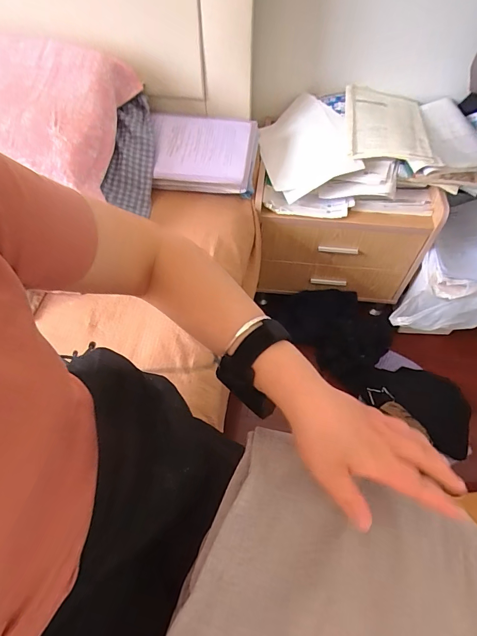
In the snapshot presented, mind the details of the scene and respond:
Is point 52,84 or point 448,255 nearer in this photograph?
point 52,84

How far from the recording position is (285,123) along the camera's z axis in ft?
3.488

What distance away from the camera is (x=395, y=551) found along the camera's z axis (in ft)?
1.030

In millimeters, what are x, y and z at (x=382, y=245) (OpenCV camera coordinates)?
(407, -205, 1014)

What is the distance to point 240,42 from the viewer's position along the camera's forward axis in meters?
1.056

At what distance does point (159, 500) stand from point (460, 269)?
1009 millimetres

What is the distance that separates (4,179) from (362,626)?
0.422m

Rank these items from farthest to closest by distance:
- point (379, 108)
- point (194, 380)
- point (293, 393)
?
point (379, 108), point (194, 380), point (293, 393)

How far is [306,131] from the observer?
1006 millimetres

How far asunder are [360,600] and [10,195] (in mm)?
401

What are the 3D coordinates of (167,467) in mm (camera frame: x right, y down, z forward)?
(-74, 155, 372)

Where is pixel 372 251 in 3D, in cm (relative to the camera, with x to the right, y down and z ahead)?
(39.0, -19.3, 104.2)

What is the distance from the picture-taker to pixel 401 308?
3.554 feet

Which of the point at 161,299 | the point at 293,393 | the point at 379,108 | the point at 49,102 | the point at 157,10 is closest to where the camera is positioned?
the point at 293,393

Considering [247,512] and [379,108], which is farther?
[379,108]

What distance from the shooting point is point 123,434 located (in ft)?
1.206

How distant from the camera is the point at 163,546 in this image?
34.8cm

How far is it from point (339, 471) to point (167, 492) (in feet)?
0.591

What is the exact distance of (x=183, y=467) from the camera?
1.247 ft

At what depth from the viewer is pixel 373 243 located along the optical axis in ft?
3.322

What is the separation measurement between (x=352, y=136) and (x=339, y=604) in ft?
3.301

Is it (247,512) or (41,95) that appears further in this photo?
(41,95)

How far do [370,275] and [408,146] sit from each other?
37.3 centimetres
